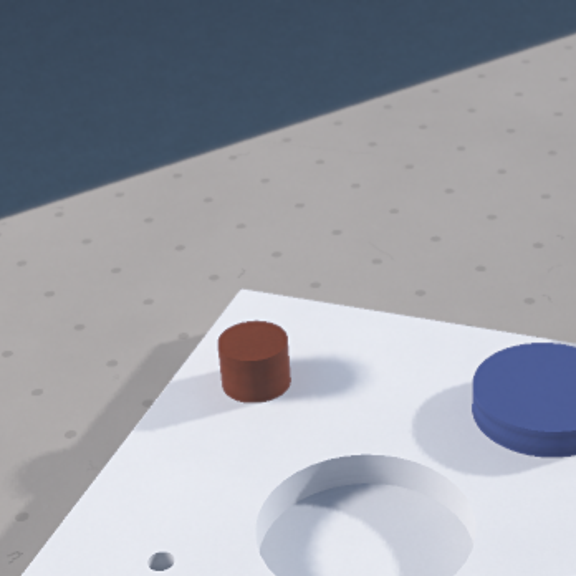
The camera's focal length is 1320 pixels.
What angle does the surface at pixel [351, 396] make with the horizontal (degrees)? 0
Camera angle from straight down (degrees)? 58
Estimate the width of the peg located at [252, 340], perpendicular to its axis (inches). 0.8
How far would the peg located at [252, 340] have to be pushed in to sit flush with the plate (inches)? 0.6
